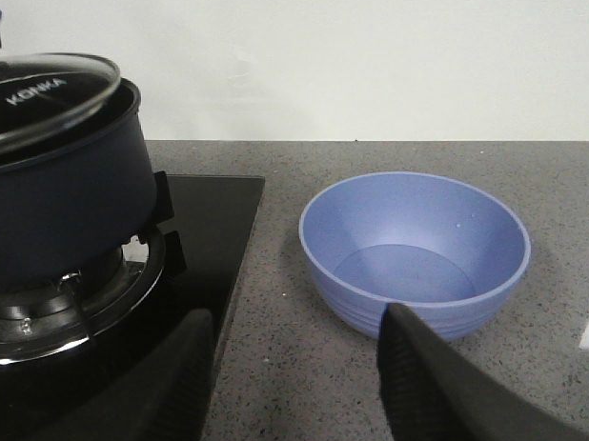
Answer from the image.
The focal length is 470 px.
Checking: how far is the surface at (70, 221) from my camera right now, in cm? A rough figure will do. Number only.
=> 28
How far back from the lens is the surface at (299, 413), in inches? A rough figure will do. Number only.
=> 11
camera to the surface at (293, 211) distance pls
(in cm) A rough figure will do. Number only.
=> 47
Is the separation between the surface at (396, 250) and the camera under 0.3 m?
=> nope
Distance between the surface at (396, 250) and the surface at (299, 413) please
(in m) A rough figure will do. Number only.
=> 0.16
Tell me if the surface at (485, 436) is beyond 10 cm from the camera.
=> nope
